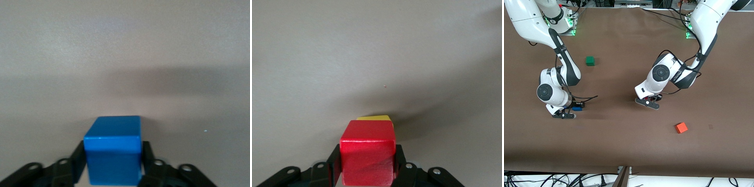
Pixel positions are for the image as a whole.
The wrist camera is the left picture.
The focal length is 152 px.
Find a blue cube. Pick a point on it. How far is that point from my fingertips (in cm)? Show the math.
Where the fingertips would meet: pixel (116, 149), depth: about 16.4 cm
Blue cube: pixel (113, 154), depth: about 12.8 cm
Forward = object depth - fingertip depth = 12.8 - 16.4 = -3.6 cm
Right of the fingertips: about 0.0 cm
Down from the fingertips: about -0.9 cm
Total distance = sqrt(forward^2 + right^2 + down^2) = sqrt((-3.6)^2 + 0.0^2 + (-0.9)^2) = 3.7 cm
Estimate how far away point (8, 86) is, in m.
0.17
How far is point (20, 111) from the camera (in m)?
0.18
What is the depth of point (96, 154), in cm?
12.9
